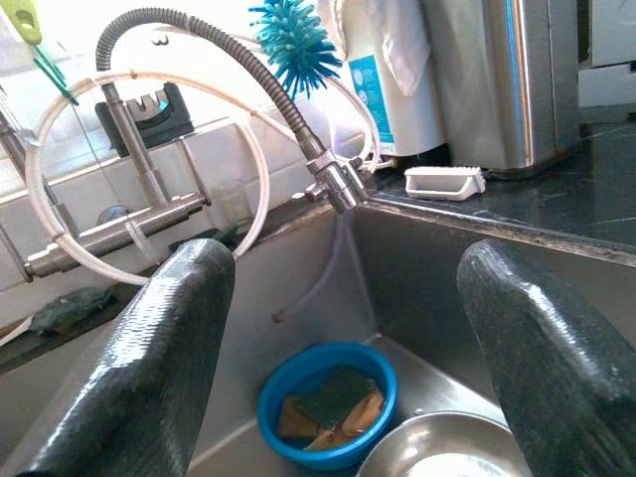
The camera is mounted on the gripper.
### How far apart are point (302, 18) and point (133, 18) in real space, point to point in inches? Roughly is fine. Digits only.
6

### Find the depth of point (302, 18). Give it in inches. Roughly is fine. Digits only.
13

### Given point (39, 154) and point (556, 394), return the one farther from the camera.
point (39, 154)

